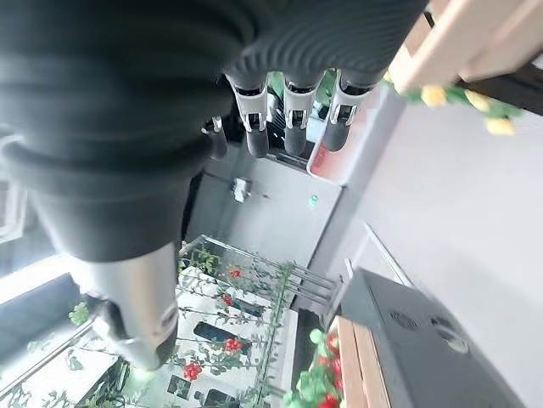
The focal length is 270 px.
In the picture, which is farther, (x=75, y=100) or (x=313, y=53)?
(x=313, y=53)

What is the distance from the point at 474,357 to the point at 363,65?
1430 millimetres

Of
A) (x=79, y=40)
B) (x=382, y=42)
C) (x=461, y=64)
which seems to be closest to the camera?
(x=79, y=40)

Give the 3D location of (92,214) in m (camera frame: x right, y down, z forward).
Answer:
(-0.039, -0.001, 0.064)

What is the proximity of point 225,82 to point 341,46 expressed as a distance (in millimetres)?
40

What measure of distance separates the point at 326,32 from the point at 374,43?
0.057 ft

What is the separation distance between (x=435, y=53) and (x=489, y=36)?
41mm

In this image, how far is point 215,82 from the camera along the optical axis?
0.063 metres

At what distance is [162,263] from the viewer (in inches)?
3.67

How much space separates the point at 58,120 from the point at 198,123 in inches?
1.09

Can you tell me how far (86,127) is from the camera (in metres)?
0.051

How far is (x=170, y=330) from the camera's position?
112 mm

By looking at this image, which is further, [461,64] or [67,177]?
[461,64]

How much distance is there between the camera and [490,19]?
19.5 centimetres

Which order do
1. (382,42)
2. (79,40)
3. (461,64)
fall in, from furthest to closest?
(461,64), (382,42), (79,40)

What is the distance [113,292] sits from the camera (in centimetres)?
9.0

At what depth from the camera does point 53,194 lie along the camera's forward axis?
5.9 centimetres

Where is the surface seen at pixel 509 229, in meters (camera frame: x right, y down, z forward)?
(1.005, 0.052, 1.071)

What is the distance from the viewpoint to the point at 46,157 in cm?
5.6

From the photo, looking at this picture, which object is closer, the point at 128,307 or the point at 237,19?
the point at 237,19

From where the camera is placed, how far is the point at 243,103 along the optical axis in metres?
0.141

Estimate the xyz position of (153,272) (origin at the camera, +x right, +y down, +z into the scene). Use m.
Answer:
(-0.036, 0.019, 0.091)
